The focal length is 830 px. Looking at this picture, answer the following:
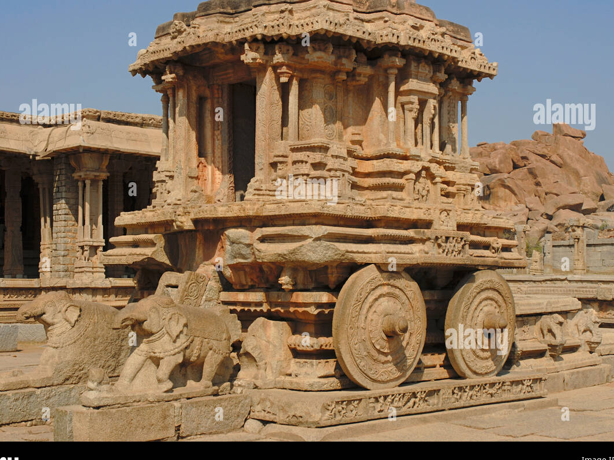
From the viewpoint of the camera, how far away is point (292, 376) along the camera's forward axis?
907 centimetres

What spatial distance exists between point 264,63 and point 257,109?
580 millimetres

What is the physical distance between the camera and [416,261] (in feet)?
30.4

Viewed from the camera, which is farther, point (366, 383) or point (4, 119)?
point (4, 119)

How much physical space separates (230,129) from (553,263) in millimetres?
32748

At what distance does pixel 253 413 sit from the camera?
861 cm

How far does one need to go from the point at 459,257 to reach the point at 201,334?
3178 mm

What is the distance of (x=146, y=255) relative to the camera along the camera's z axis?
11.1 m

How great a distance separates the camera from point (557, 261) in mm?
41165

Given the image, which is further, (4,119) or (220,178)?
(4,119)

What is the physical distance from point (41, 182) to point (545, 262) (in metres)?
26.7

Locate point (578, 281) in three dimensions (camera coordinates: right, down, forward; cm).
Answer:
(782, 149, 2391)

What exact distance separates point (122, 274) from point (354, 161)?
14.2m

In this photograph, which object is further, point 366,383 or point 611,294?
point 611,294

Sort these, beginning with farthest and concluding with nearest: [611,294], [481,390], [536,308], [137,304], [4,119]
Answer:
[4,119] → [611,294] → [536,308] → [481,390] → [137,304]

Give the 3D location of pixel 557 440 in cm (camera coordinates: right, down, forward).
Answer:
(251, 211, 833)

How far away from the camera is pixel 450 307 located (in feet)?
32.4

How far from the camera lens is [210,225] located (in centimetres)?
1000

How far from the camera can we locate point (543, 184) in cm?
6415

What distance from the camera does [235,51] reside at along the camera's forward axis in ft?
34.9

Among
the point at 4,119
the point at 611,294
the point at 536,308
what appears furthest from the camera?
the point at 4,119

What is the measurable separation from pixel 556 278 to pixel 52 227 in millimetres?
14702

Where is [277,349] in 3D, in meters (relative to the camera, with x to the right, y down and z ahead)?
(-0.32, 1.32, 9.23)
